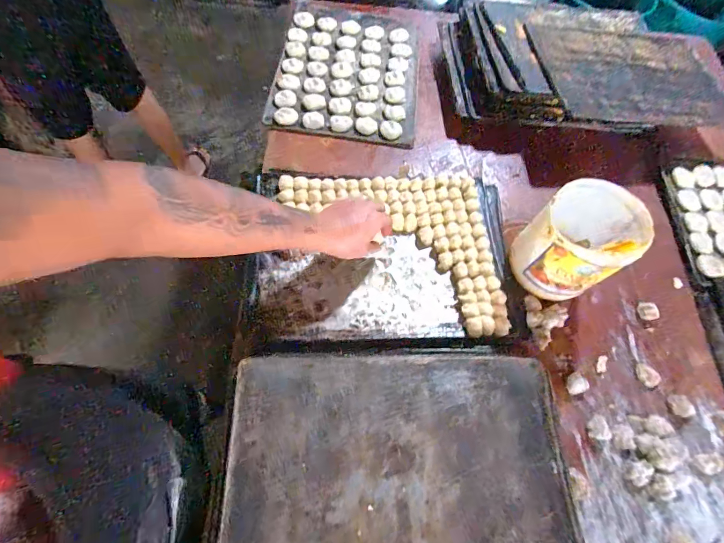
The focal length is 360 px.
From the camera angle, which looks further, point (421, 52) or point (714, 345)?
point (421, 52)

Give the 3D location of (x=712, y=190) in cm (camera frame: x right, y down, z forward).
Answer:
(72.3, -16.8, 74.7)

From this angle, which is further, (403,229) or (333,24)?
(333,24)

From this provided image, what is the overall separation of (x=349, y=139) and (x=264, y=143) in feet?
0.580

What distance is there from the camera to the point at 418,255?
66.2 cm

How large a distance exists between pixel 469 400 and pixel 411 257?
0.855ft

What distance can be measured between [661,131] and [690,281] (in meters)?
0.304

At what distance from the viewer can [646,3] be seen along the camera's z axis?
146.8cm

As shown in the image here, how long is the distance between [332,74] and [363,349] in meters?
0.638

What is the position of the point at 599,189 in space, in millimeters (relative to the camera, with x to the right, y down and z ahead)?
(365, -126, 556)

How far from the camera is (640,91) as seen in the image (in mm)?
745

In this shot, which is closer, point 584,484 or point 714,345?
point 584,484

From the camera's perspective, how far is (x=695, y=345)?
62.6 cm

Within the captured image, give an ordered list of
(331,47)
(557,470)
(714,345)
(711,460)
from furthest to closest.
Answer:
(331,47) > (714,345) > (711,460) > (557,470)

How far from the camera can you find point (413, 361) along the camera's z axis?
547 millimetres

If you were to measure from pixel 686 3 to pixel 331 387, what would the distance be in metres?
2.002

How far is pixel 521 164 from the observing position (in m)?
0.770

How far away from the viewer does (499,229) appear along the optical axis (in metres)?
0.698

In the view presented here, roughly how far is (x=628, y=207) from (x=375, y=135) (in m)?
0.481

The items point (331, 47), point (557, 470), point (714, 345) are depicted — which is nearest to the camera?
point (557, 470)

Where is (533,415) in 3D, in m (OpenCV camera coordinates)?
(0.246, 0.207, 0.518)

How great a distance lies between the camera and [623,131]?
2.351 feet

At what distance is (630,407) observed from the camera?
57.7 centimetres
